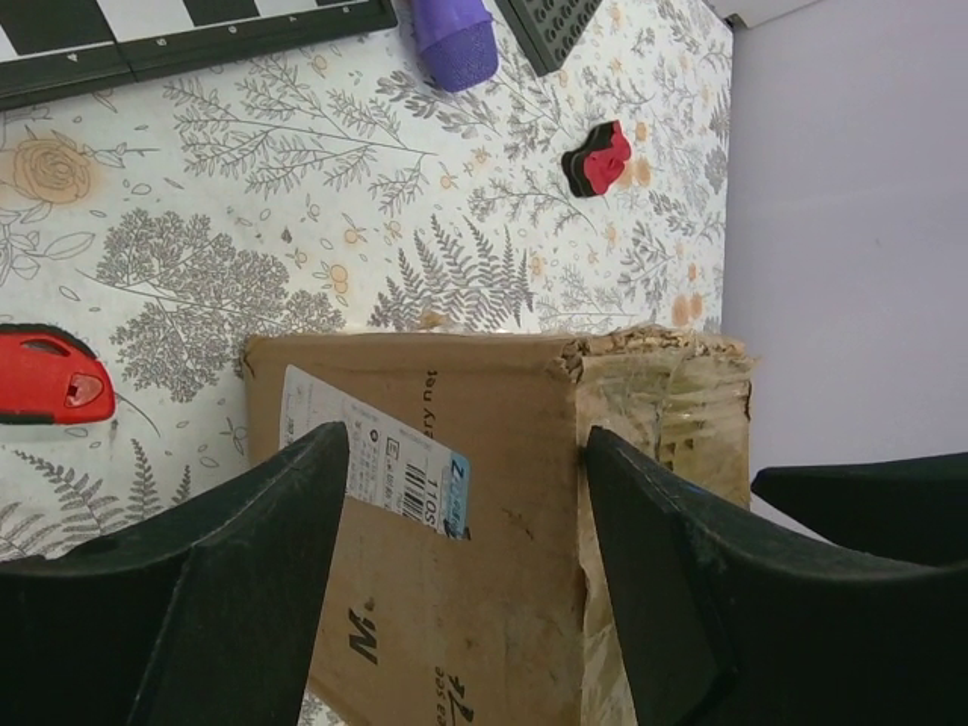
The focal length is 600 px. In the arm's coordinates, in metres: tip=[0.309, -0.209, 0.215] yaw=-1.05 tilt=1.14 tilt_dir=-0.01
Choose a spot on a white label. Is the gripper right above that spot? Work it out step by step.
White label: at (409, 475)
Where the gripper would land: (170, 410)
Error right in the picture ≈ 0.024 m
Error up in the picture ≈ -0.017 m
Picture right, in the arm's axes = (cos(yaw), sin(yaw)) = (cos(-1.05), sin(-1.05)) = (0.498, -0.867)
Picture up, in the arm's axes = (-sin(yaw), cos(yaw)) = (0.867, 0.498)
Move = error right · picture right + error up · picture up = 0.024 · (0.498, -0.867) + (-0.017) · (0.867, 0.498) = (-0.003, -0.029) m
Target = tip + move = (0.309, -0.209) + (-0.003, -0.029) = (0.306, -0.238) m
Length of the move = √((-0.003)² + (-0.029)²) = 0.029 m
Lined up (within 0.02 m)? 0.029 ≥ 0.02, so no
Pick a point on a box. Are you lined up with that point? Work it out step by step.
Box: at (486, 628)
Where the gripper would land: (170, 410)
Error right in the picture ≈ 0.025 m
Error up in the picture ≈ -0.059 m
Picture right, in the arm's axes = (cos(yaw), sin(yaw)) = (cos(-1.05), sin(-1.05)) = (0.498, -0.867)
Picture up, in the arm's axes = (-sin(yaw), cos(yaw)) = (0.867, 0.498)
Move = error right · picture right + error up · picture up = 0.025 · (0.498, -0.867) + (-0.059) · (0.867, 0.498) = (-0.039, -0.051) m
Target = tip + move = (0.309, -0.209) + (-0.039, -0.051) = (0.270, -0.260) m
Length of the move = √((-0.039)² + (-0.051)²) = 0.064 m
Lined up (within 0.02 m)? 0.064 ≥ 0.02, so no
